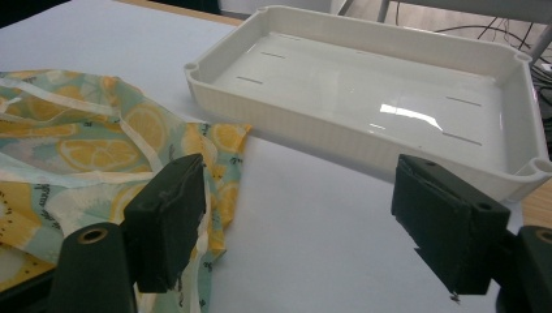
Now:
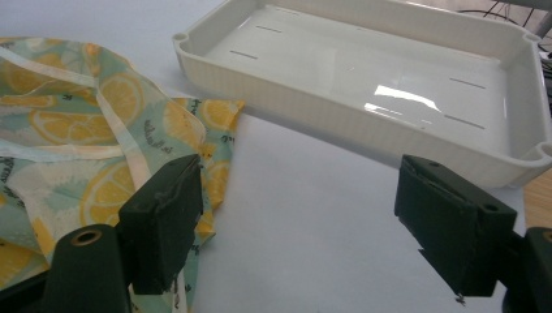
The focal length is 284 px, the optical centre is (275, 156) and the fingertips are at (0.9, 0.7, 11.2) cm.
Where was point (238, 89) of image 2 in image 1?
[245, 113]
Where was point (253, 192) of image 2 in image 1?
[261, 210]
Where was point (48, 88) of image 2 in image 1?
[66, 115]
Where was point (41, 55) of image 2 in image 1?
[60, 87]
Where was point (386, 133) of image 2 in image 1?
[386, 152]
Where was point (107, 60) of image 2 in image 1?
[124, 92]
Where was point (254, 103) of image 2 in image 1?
[260, 126]
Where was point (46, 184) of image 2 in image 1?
[77, 207]
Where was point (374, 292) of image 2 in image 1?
[379, 305]
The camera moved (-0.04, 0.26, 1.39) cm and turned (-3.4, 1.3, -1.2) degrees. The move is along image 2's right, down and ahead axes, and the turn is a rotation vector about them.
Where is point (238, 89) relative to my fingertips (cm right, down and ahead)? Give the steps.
In image 1: (245, 113)
Lens distortion: small
Without the rotation = (245, 113) rotated by (3.4, -1.3, 1.2) degrees = (239, 95)
Disparity in y = 95 − 89 = 6 px, too small to triangulate
Estimated depth ≈ 25.5 cm
Right of the camera = (x − centre x) × depth ÷ focal length = (238 − 275) × 25.5 ÷ 284 = -3.3 cm
Down from the camera = (y − centre y) × depth ÷ focal length = (89 − 156) × 25.5 ÷ 284 = -6.0 cm
From the fingertips = (right, down, depth) − fingertips = (-3.3, -6.0, 25.5) − (0.9, 0.7, 11.2) = (-4.2, -6.7, 14.3) cm
Would closing now pinch that exact spot? no
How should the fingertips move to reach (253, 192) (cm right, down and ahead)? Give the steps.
In image 1: (261, 210)
Lens distortion: small
Without the rotation = (261, 210) rotated by (3.4, -1.3, 1.2) degrees = (254, 192)
Disparity in x = 254 − 253 = 1 px, too small to triangulate
Estimated depth ≈ 21.1 cm
Right of the camera = (x − centre x) × depth ÷ focal length = (253 − 275) × 21.1 ÷ 284 = -1.6 cm
Down from the camera = (y − centre y) × depth ÷ focal length = (192 − 156) × 21.1 ÷ 284 = 2.7 cm
From the fingertips = (right, down, depth) − fingertips = (-1.6, 2.7, 21.1) − (0.9, 0.7, 11.2) = (-2.5, 2.0, 9.9) cm
Would closing now pinch that exact spot? no
